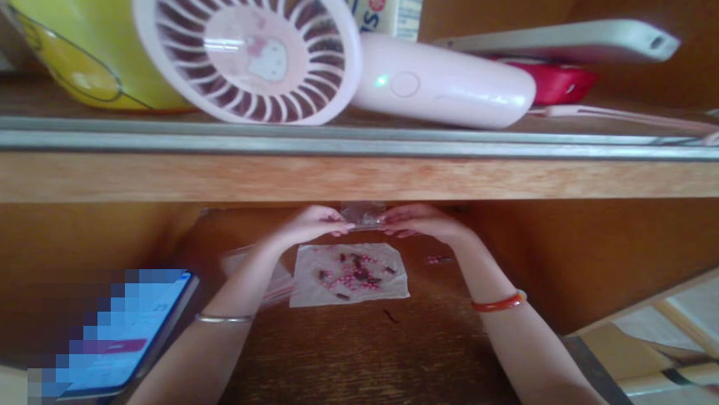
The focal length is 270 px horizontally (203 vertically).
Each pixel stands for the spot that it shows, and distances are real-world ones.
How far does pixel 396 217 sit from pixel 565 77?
295mm

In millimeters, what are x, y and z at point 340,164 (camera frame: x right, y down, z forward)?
(-6, -17, 92)

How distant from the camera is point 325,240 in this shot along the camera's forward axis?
488 millimetres

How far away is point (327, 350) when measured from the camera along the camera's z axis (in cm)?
31.6

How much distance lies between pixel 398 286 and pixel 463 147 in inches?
14.19

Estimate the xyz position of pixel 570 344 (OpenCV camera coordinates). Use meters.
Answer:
(0.272, 0.244, 0.316)

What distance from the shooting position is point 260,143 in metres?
0.09

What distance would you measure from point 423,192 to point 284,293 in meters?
0.35

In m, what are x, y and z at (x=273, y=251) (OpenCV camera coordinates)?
(-0.097, 0.075, 0.307)

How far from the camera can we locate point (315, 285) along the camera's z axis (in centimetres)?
39.5

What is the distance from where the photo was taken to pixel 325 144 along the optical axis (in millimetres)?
89

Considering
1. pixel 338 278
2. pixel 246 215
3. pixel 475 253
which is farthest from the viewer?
pixel 246 215

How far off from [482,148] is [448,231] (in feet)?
0.86

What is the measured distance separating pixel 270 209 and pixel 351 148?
50.5cm

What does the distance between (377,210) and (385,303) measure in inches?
7.06

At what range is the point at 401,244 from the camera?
0.48 metres

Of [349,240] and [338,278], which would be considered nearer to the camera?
[338,278]

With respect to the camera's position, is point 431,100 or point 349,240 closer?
point 431,100

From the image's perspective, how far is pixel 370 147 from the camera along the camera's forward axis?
0.09m

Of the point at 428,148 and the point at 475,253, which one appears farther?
the point at 475,253

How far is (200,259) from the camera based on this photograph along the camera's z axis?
16.83 inches

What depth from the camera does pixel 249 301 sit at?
28.8 centimetres

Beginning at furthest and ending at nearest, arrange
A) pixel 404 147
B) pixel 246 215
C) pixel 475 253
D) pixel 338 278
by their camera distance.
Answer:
1. pixel 246 215
2. pixel 338 278
3. pixel 475 253
4. pixel 404 147
